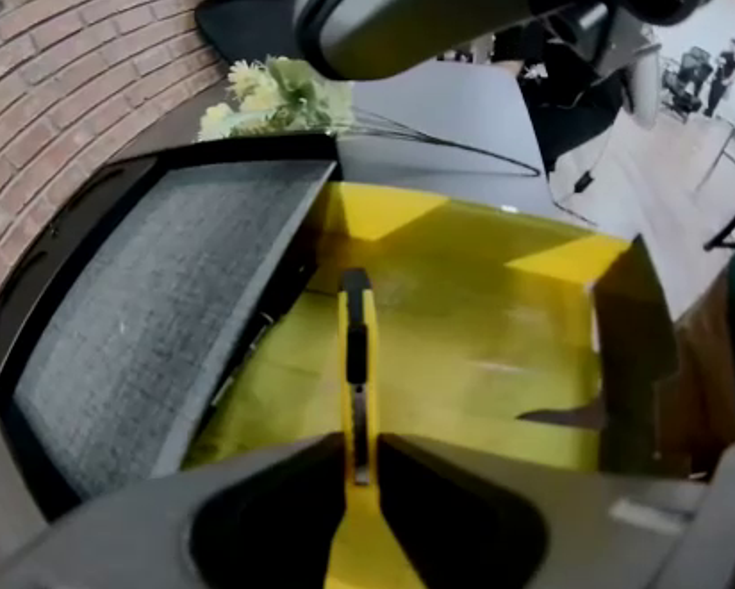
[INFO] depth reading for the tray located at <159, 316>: 98 millimeters.
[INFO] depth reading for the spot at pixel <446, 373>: 138 millimeters.
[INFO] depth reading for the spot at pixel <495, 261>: 170 millimeters.
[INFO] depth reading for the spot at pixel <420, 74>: 421 millimeters.
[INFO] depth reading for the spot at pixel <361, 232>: 183 millimeters.
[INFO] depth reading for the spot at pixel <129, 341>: 92 millimeters.
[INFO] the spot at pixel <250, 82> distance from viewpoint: 219 millimeters.
